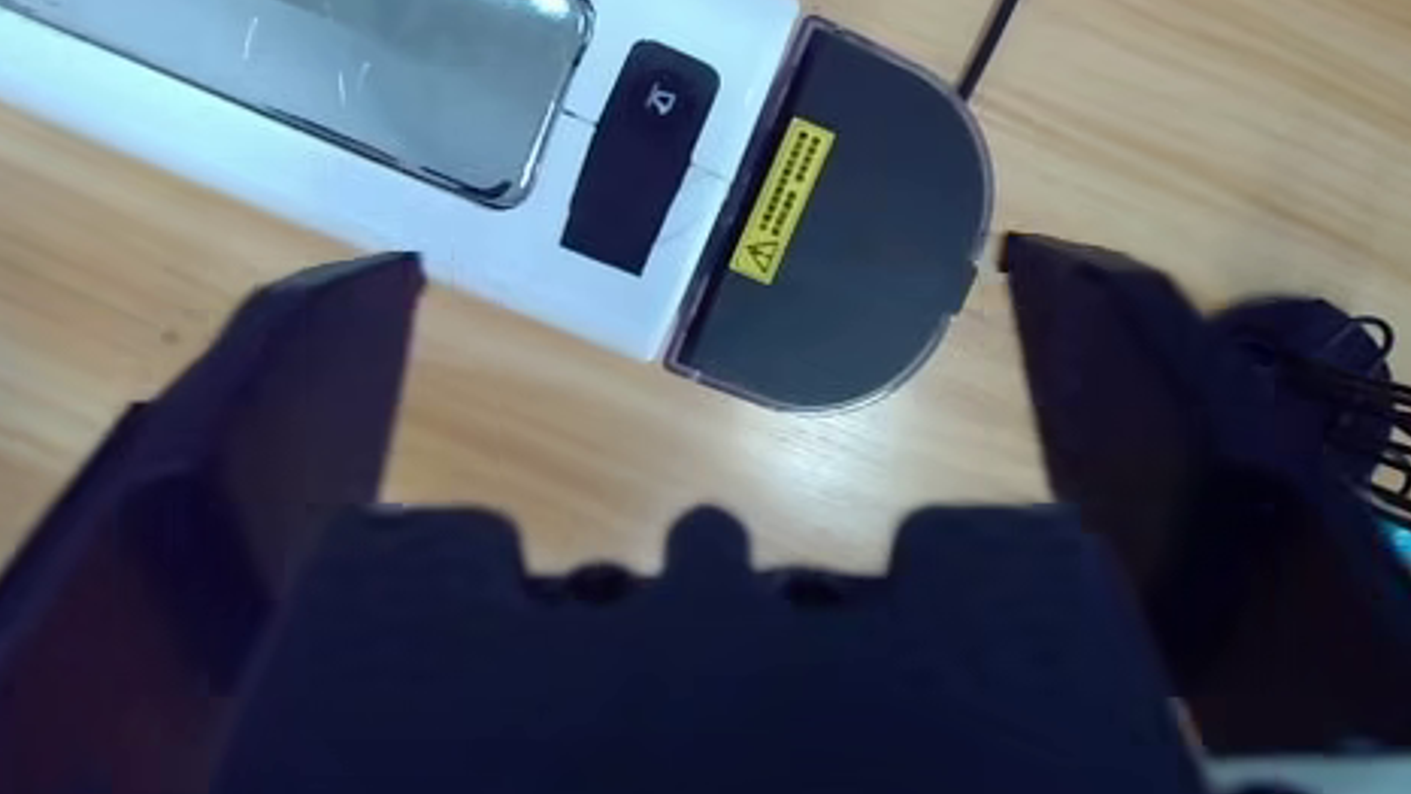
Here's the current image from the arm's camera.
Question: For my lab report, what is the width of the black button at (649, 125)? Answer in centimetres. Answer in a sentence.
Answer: The estimated width of the black button at (649, 125) is 2.0 centimetres.

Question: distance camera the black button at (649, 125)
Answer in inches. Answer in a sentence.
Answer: The z-distance from the camera to the black button at (649, 125) is 7.4 inches.

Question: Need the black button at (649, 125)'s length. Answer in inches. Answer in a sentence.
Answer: The longest side of the black button at (649, 125) is approximately 1.9 inches.

